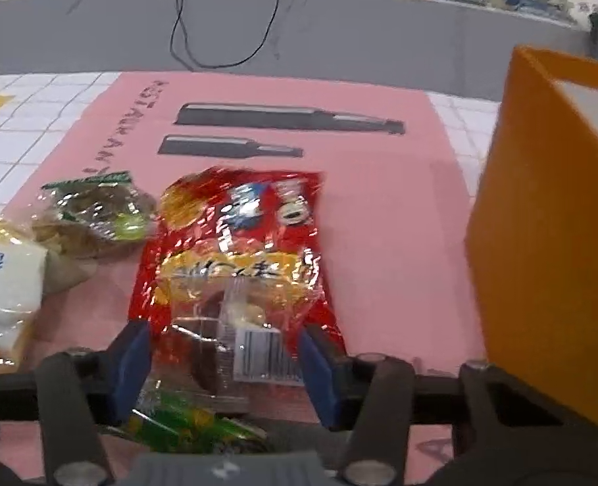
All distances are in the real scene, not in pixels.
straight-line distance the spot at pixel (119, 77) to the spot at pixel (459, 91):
1213 millimeters.
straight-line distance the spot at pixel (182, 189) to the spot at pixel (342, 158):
127 millimeters.
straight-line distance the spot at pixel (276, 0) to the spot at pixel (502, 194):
1239 millimeters.
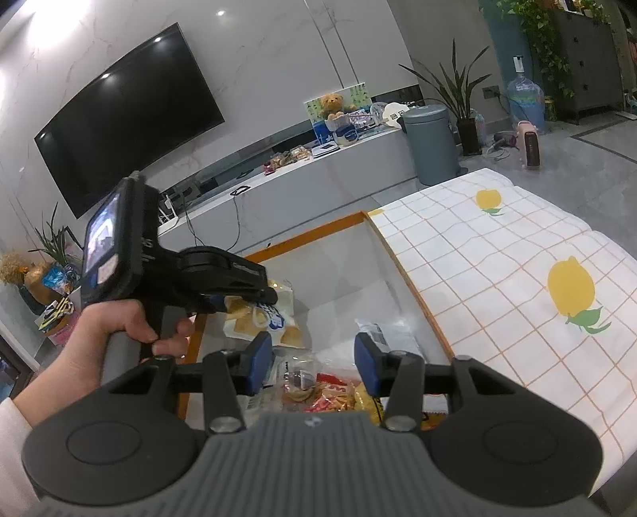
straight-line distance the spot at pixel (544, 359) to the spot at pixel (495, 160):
1594 millimeters.
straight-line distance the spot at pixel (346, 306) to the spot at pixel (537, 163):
1452 millimeters.
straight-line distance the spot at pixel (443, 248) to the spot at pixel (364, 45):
1584 millimeters.
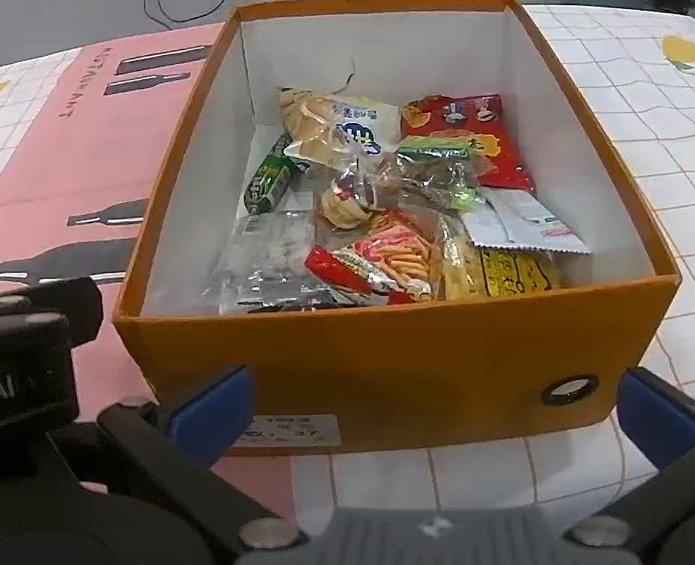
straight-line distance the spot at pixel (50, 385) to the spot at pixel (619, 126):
475 millimeters.
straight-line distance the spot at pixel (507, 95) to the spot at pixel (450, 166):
128 millimeters.
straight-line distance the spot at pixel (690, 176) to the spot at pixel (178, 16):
1555 millimeters.
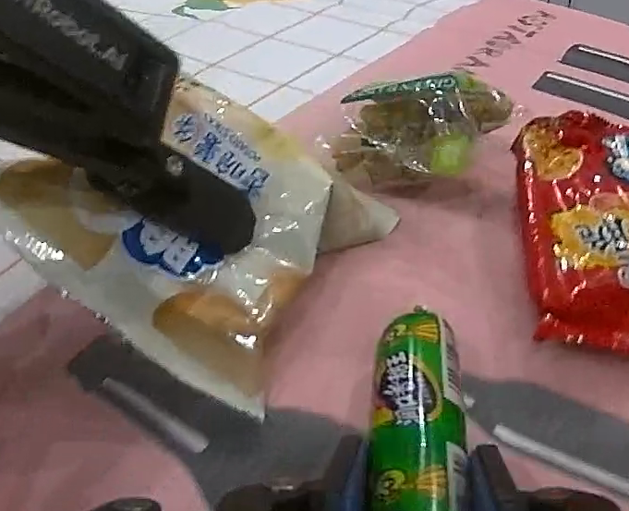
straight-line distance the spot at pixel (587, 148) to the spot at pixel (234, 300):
138 millimeters.
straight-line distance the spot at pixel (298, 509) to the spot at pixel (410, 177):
177 millimeters.
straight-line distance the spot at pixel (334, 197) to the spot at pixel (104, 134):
89 millimeters.
